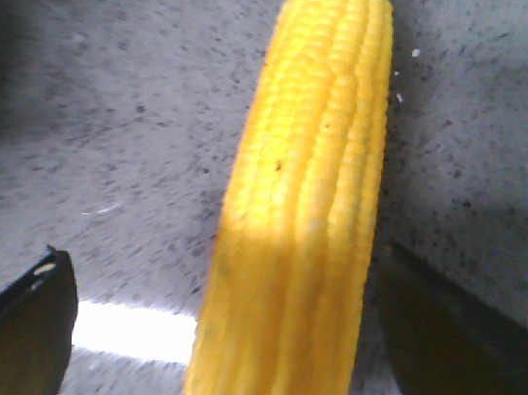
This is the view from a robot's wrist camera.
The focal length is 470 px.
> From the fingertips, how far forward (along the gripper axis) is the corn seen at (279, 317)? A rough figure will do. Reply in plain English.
10 mm or so.
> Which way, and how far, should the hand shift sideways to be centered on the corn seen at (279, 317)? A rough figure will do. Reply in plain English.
Maybe 16 mm to the right.
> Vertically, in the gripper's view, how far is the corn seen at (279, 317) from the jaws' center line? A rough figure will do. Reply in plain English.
Move 19 mm down.
